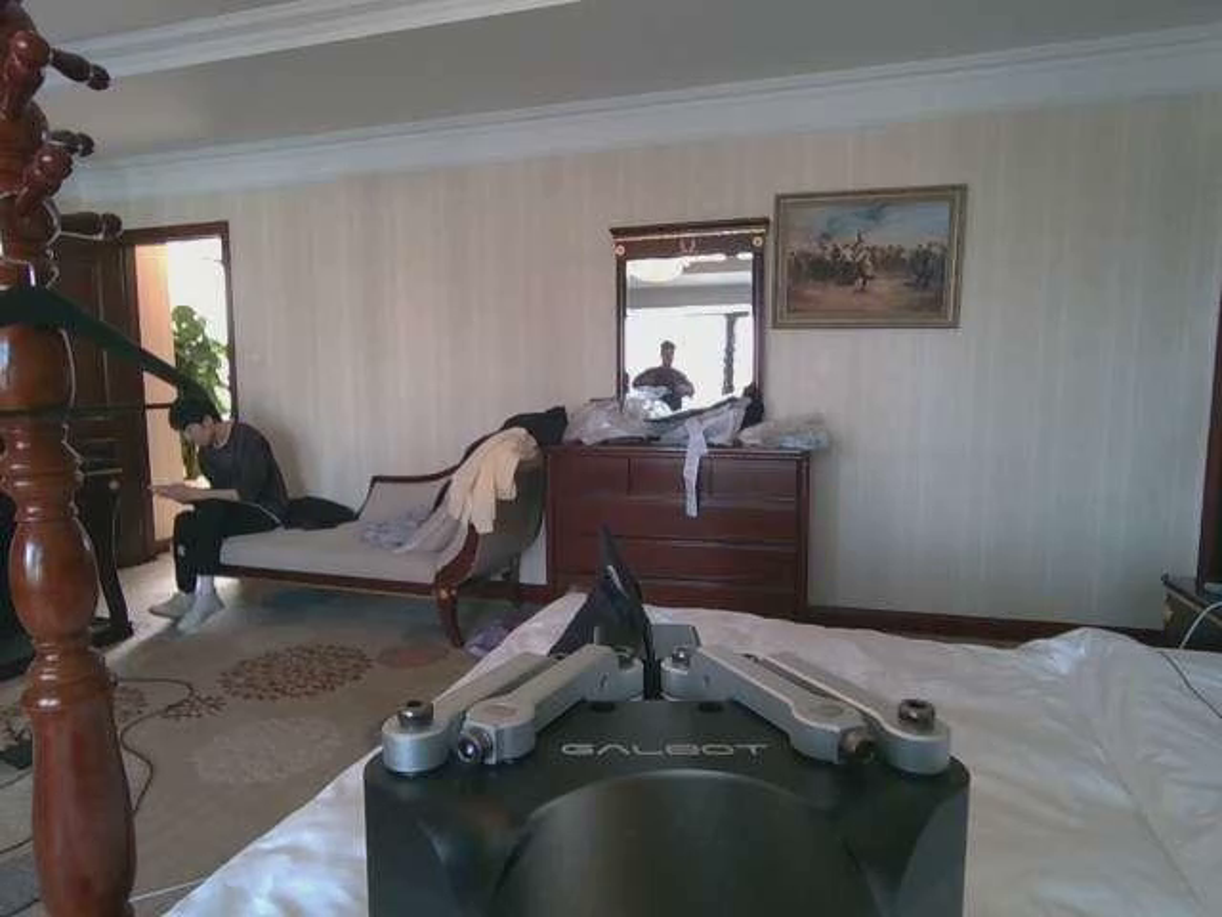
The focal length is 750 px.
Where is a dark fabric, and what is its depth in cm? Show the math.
Pixel: (239, 467)
Edges: (225, 445), (281, 518)
Size in the image = √((281 − 225)² + (518 − 445)²) = 92 px
Actual size ≈ 47.7 cm
Depth = focal length × actual size ÷ size in the image = 750 × 47.7 ÷ 92 = 388.9 cm
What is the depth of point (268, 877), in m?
0.827
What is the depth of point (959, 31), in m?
2.921
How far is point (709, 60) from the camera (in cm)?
318.5
